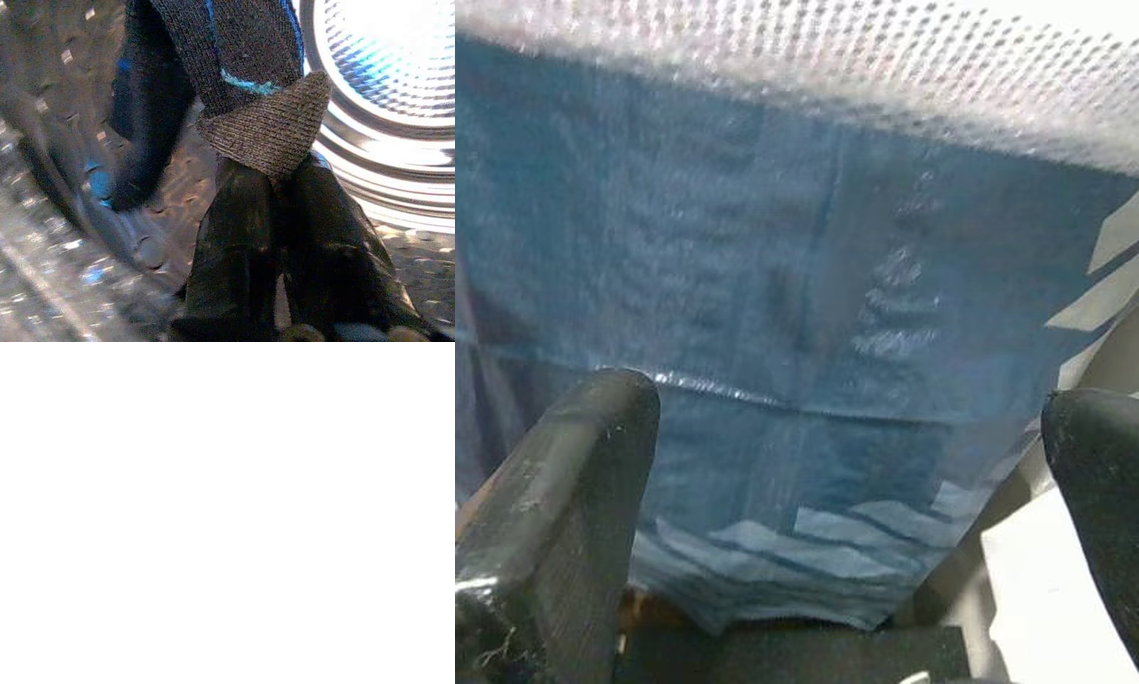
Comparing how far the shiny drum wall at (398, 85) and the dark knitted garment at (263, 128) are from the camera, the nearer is the dark knitted garment.
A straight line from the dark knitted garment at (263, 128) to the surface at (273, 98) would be 0.8 cm long.
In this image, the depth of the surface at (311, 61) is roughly 44.2 cm.
